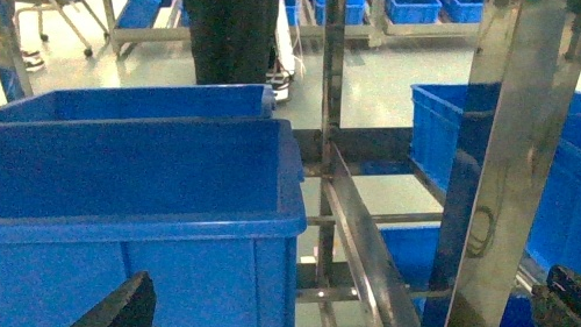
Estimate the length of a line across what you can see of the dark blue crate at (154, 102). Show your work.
True size ≈ 48.0 cm
Edges: (1, 106), (273, 100)
Size in the image = sqrt((273 - 1)^2 + (106 - 100)^2) = 272 px
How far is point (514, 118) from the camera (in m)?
0.229
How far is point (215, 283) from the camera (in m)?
0.377
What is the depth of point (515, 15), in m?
0.207
